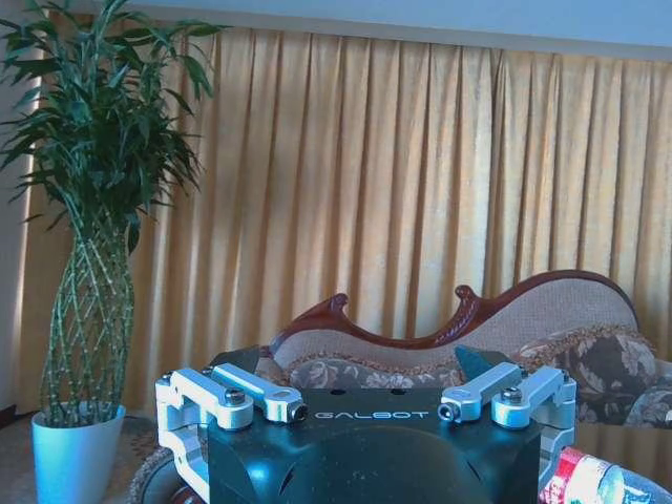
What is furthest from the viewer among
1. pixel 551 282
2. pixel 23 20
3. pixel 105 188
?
pixel 23 20

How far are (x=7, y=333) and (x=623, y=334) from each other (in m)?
3.01

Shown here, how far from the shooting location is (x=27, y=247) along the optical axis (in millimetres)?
2334

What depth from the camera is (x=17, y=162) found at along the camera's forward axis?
7.174 feet

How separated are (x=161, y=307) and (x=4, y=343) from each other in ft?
2.77

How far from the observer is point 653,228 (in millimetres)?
2460

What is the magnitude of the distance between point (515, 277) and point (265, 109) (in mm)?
1765

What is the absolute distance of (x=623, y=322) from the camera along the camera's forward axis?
1.78 metres

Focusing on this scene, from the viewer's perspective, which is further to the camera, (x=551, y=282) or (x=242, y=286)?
(x=242, y=286)

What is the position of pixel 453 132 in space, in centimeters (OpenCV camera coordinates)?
(66.7, -72.4, 239.3)

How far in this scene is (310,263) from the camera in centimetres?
239.6

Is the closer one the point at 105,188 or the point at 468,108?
the point at 105,188

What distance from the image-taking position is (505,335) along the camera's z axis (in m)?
1.79

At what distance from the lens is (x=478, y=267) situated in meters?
2.34

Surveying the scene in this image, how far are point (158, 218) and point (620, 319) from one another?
2.38 m

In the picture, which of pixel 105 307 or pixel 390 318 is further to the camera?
pixel 390 318

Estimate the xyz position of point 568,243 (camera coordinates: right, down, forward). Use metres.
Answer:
(1.368, -0.087, 2.442)

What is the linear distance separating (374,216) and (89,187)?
4.660ft

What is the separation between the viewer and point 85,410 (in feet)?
5.60

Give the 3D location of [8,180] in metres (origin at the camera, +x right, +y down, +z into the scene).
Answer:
(-1.760, -0.415, 2.195)

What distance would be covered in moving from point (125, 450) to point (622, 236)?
2.98m

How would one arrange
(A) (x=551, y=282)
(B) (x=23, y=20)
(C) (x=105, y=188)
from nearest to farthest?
(C) (x=105, y=188) → (A) (x=551, y=282) → (B) (x=23, y=20)

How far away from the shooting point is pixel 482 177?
2364 millimetres
